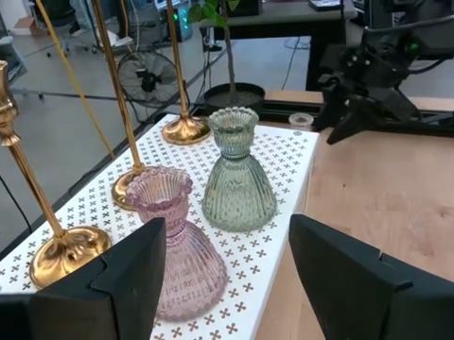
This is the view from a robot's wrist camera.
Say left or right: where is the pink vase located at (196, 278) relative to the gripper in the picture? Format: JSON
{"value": "left"}

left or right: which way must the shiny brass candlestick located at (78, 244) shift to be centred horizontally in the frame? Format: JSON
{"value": "right"}

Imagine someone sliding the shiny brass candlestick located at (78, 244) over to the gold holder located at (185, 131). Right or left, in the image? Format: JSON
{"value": "right"}

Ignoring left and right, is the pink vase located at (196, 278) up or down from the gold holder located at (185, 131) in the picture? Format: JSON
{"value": "down"}

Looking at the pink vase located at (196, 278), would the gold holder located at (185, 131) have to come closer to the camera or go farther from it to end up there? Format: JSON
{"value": "closer"}

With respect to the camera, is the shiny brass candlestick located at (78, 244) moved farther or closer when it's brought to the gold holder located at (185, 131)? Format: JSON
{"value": "farther"}

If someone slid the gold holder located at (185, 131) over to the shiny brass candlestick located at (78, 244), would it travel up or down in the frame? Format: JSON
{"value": "down"}

